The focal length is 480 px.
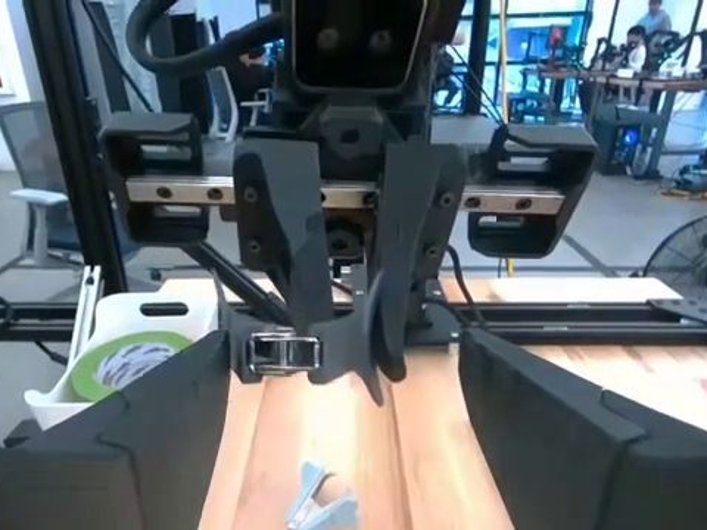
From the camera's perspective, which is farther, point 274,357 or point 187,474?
point 274,357

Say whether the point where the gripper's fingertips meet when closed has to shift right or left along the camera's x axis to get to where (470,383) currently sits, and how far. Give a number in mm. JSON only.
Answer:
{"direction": "right", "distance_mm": 25}

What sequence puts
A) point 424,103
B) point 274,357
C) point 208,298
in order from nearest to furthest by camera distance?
point 274,357, point 424,103, point 208,298

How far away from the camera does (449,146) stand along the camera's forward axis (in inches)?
6.26

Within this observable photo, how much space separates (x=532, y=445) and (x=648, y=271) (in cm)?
239.2

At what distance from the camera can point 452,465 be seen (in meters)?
0.425

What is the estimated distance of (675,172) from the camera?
475.7cm

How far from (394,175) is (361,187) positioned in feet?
0.087

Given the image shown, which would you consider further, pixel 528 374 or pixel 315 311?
pixel 315 311

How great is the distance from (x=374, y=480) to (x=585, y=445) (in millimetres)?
372

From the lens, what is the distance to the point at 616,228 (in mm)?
3648

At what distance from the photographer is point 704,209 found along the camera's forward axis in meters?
4.042

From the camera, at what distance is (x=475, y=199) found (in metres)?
0.192

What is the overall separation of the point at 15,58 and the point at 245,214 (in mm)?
5060

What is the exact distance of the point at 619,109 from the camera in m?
4.895

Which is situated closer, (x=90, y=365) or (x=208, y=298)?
(x=90, y=365)

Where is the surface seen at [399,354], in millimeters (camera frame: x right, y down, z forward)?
(12, 24, 132)

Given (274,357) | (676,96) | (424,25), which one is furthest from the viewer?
(676,96)

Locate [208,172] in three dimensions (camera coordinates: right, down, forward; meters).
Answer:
(-0.056, -0.035, 0.179)

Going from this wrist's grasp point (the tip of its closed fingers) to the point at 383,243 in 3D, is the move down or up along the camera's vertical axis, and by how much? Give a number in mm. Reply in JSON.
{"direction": "up", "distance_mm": 26}

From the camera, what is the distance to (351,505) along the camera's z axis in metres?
0.359

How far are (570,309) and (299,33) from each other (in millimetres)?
587

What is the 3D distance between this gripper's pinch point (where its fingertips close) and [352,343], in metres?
0.017

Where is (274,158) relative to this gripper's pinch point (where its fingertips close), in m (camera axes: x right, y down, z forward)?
(-0.025, -0.054, 0.046)

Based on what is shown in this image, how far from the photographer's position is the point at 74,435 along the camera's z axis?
0.057 m

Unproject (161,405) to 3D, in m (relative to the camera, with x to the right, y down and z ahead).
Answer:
(-0.028, 0.020, 0.066)

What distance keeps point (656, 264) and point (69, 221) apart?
2.528m
